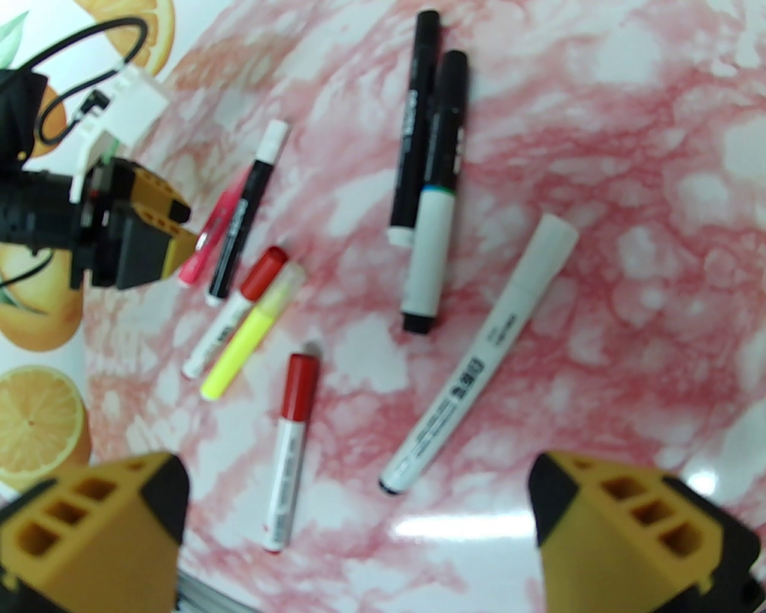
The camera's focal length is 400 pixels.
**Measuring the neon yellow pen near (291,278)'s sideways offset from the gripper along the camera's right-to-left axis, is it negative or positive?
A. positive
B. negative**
A

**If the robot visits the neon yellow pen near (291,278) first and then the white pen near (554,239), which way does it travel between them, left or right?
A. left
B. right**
B

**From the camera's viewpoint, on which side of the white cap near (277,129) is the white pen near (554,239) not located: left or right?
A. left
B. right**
A

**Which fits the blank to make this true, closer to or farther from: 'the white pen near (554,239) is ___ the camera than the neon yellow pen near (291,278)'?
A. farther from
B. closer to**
B

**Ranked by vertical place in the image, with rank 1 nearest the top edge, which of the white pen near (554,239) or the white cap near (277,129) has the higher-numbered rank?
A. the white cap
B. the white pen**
B

